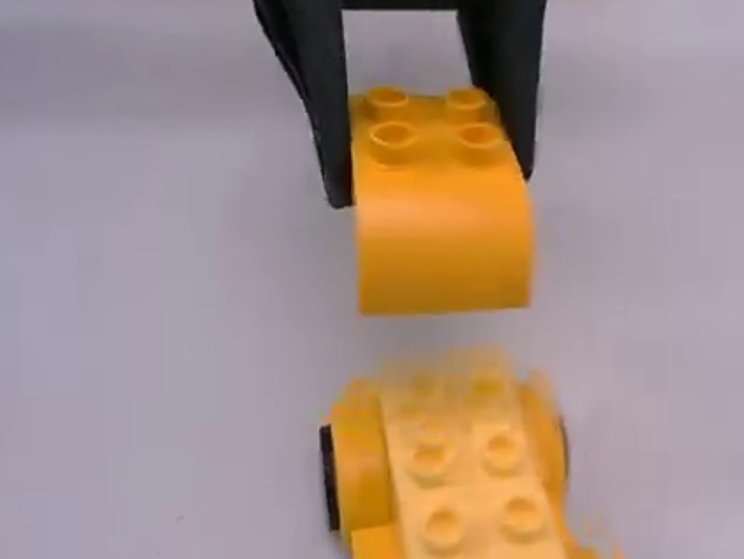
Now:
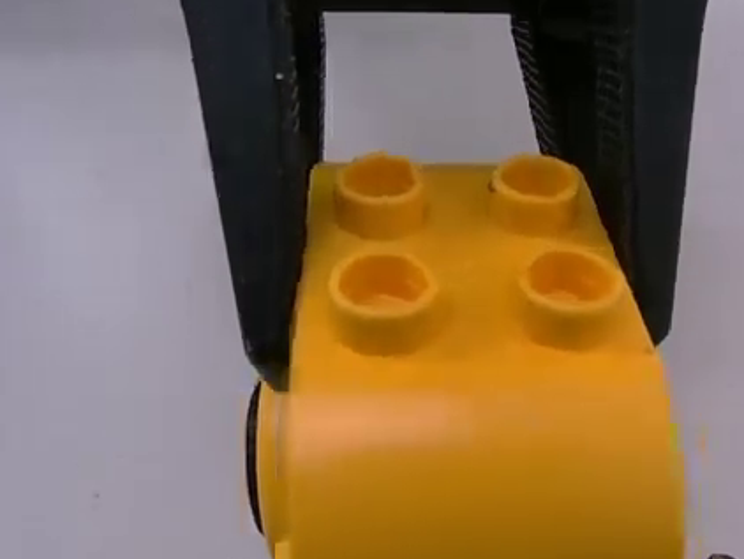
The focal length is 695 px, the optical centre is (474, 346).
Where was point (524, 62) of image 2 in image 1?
moved
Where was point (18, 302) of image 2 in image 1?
[57, 380]
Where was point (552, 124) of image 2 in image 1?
moved
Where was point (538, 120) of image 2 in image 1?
moved
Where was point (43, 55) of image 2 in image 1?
out of view
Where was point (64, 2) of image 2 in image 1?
out of view
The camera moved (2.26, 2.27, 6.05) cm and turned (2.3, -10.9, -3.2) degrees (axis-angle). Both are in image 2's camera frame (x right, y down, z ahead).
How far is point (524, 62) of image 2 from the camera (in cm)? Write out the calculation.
Same point in image 1: it moved, so can't triangulate
Depth by eye ≈ 11.6 cm
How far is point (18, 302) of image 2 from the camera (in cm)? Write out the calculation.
Same point in image 1: (57, 380)
Lens distortion: small
Without the rotation = (57, 380) rotated by (-2.3, 10.9, 3.2) degrees = (218, 386)
Shift in x = 218 − 18 = 200 px
Pixels from centre = 218 − 474 = -256 px
Depth = (focal length × move right − pixels from centre × move ahead) ÷ shift = (695 × 2.26 − (-256) × 6.05) ÷ 200 = (1570.7 − (-1548.8)) ÷ 200 = 3119.5 ÷ 200 = 15.6 cm
